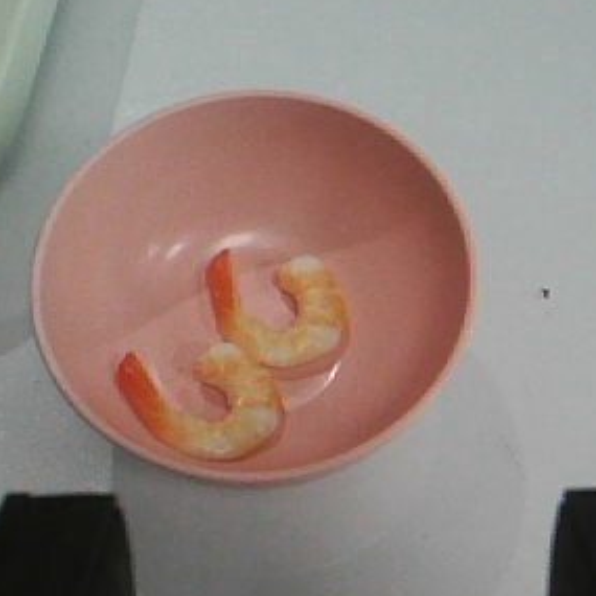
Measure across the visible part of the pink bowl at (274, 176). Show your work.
Real size ≈ 13.1 cm
Edges: (34, 288), (473, 288)
Size in pixels = 473 − 34 = 439 px
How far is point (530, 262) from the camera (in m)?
0.38
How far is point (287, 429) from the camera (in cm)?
33.4
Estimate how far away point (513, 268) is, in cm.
37.4
